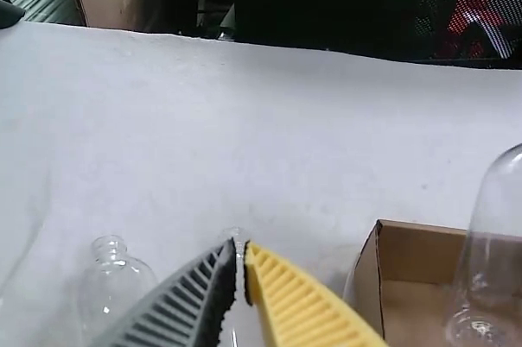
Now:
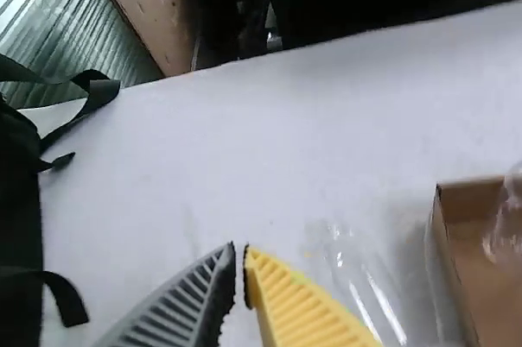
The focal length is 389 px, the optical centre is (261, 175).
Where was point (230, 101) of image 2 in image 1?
[156, 72]
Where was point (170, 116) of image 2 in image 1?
[74, 66]
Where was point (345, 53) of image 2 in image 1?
[300, 67]
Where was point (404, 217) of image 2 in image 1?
[325, 255]
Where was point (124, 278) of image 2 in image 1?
out of view
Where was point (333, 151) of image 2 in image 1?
[261, 159]
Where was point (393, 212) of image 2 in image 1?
[314, 247]
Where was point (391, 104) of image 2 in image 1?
[338, 129]
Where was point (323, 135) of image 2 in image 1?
[255, 139]
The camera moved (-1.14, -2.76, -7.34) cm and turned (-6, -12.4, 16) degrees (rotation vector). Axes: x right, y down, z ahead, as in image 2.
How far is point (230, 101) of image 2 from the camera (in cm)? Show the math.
In image 1: (156, 72)
Lens distortion: small
With the camera's turn undone = (156, 72) rotated by (6, 12.4, -16) degrees = (211, 54)
Shift in y = 54 - 101 = -47 px
Pixels from centre = 54 - 175 = -121 px
Depth = (focal length * move down - pixels from centre * move ahead) / shift = (389 * (-2.76) - (-121) * (-7.34)) / (-47) = (-1073.64 - 888.14) / (-47) = -1961.78 / (-47) = 41.7 cm
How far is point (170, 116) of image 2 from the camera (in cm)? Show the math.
In image 1: (74, 66)
Lens distortion: small
With the camera's turn undone = (74, 66) rotated by (6, 12.4, -16) degrees = (139, 74)
Shift in y = 74 - 116 = -42 px
Pixels from centre = 74 - 175 = -101 px
Depth = (focal length * move down - pixels from centre * move ahead) / shift = (389 * (-2.76) - (-101) * (-7.34)) / (-42) = (-1073.64 - 741.34) / (-42) = -1814.98 / (-42) = 43.2 cm
